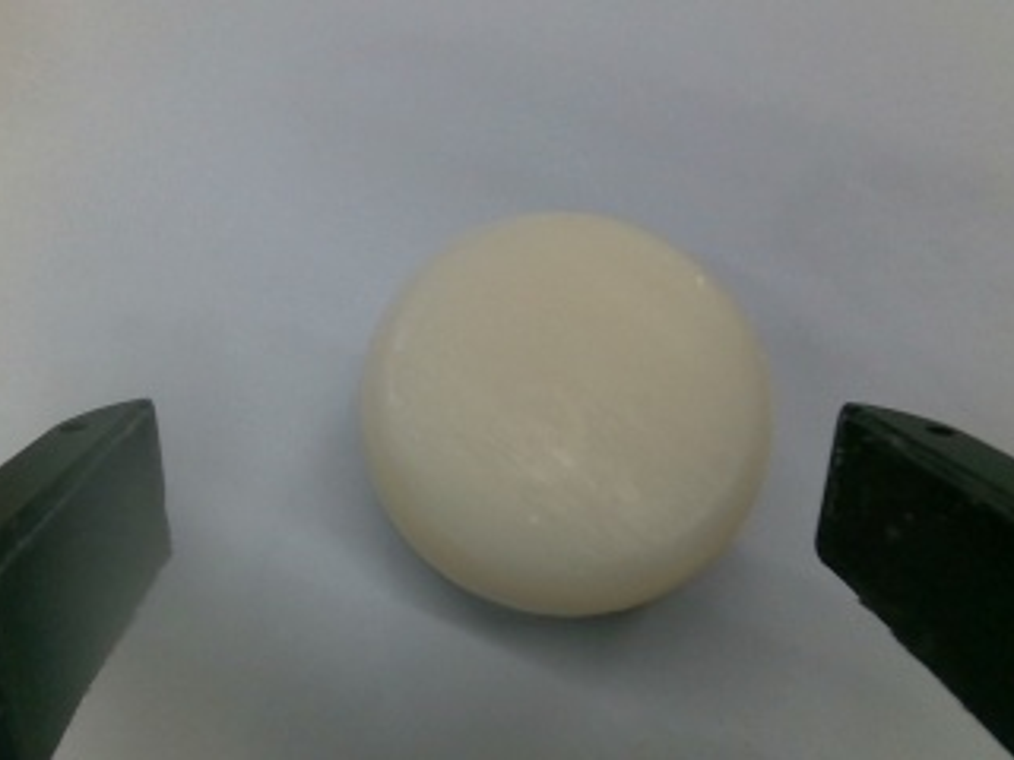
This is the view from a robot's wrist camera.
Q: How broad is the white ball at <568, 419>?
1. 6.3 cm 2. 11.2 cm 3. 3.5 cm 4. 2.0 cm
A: 1
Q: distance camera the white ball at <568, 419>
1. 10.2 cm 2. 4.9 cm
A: 1
